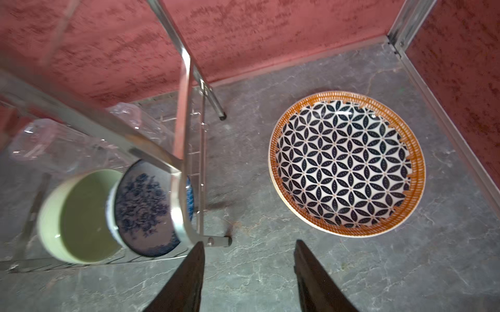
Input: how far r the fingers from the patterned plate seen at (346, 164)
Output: 24 cm.
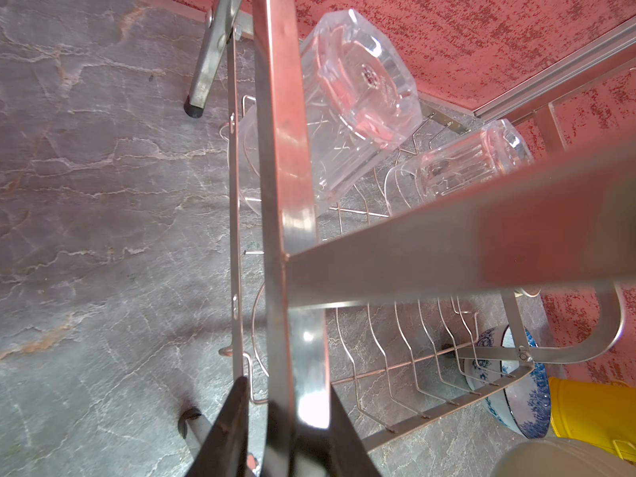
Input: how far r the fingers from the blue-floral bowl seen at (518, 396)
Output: 38 cm.
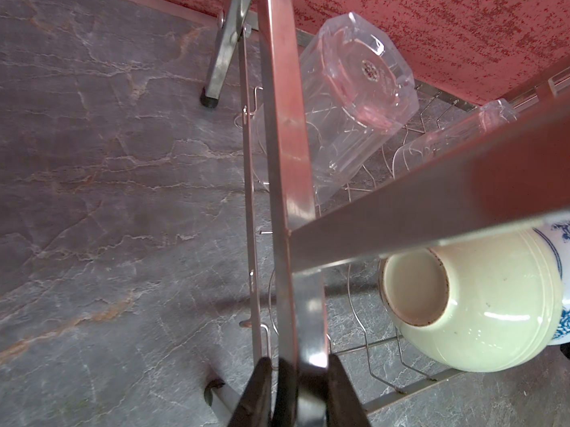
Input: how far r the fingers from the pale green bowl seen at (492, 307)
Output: 13 cm.
